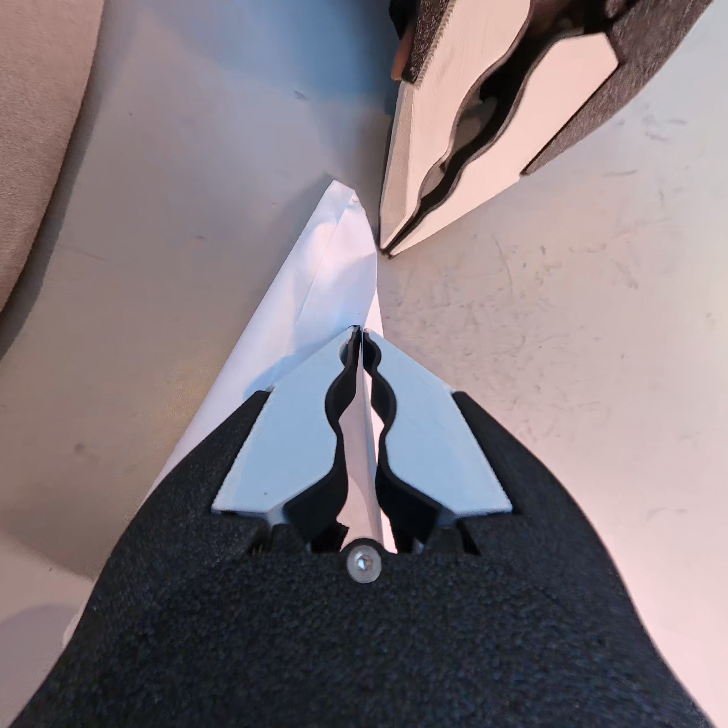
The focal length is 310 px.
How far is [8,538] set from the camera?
13.1 centimetres

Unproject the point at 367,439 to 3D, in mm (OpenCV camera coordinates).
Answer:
(2, 41, 169)

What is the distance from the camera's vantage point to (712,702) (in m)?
0.26

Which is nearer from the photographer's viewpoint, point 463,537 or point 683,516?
point 463,537

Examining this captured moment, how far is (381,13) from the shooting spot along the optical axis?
6.16 inches

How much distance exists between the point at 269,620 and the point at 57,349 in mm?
151

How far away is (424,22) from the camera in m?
0.10

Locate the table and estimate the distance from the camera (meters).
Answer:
(554, 355), 0.197 meters

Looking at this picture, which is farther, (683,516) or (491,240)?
(683,516)

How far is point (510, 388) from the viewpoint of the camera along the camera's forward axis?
19.1 centimetres

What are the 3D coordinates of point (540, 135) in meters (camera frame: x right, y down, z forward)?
(0.070, -0.090, 0.122)

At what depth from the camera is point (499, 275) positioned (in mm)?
184

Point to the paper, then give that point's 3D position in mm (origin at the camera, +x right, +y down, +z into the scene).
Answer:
[330,275], at (-16, -44, 154)

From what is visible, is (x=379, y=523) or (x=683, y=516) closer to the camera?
(x=379, y=523)

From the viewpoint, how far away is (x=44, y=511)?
134 millimetres

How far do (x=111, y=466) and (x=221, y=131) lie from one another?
0.16m

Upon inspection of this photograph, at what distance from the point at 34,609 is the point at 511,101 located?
284mm

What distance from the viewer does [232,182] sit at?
5.70 inches

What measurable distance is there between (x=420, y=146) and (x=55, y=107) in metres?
0.14
